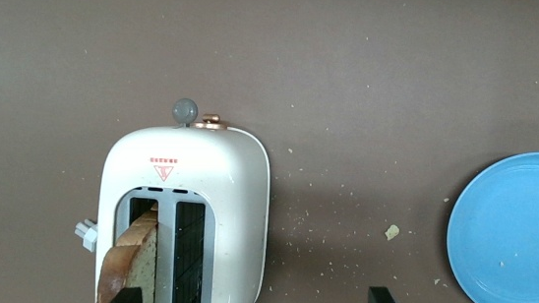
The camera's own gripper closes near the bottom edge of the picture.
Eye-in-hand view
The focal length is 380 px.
> Is the blue plate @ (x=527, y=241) positioned to the left or right of the gripper in this frame?
right
> Estimate how much forward motion is left before the fingertips come level with the blue plate. Answer in inches.
10.9
